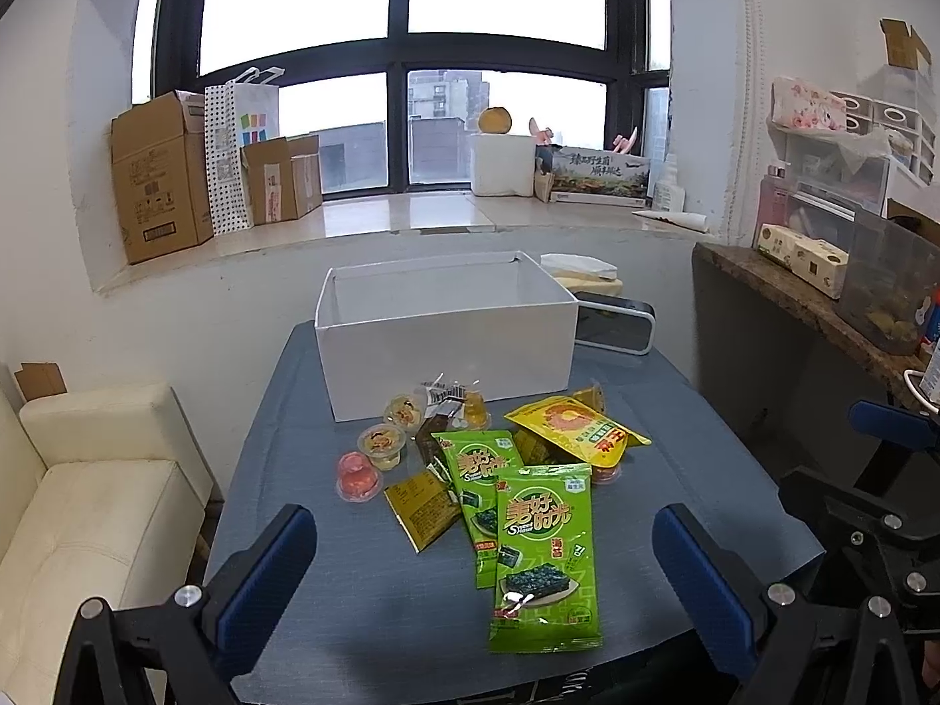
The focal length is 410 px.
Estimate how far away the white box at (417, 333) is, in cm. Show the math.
Actual size: about 27.9 cm
Edge pixels: (318, 347), (576, 313)
Size in pixels = sqrt((576 - 318)^2 + (347 - 313)^2) = 260 px
Depth = focal length * actual size / size in pixels = 410 * 27.9 / 260 = 44.0 cm
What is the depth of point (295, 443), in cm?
41.2
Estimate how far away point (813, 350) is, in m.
1.087
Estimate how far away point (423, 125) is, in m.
1.052
